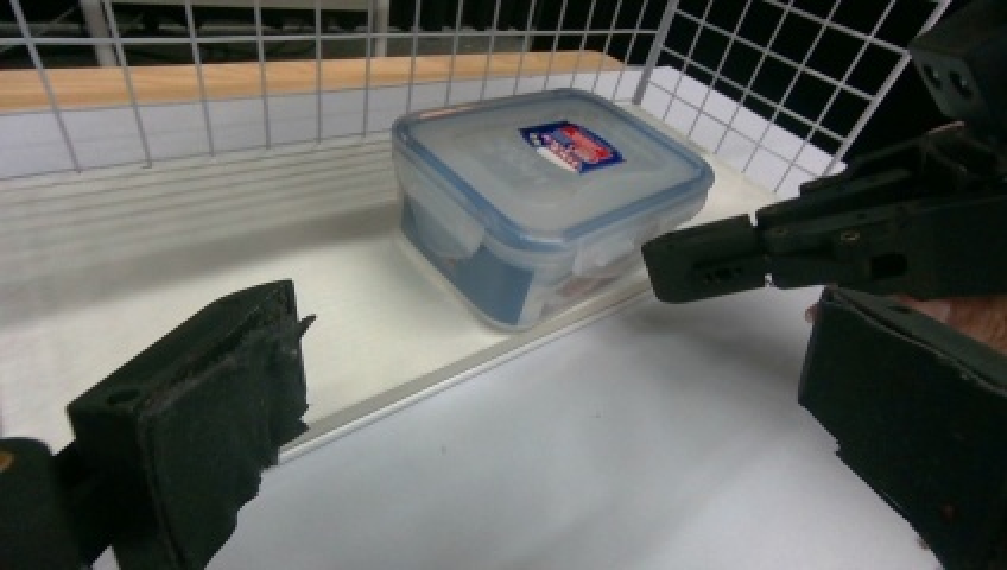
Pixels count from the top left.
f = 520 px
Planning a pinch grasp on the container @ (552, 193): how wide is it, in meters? 0.137 m
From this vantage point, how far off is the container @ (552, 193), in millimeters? 188 mm
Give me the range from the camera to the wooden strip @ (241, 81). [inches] 13.2 in
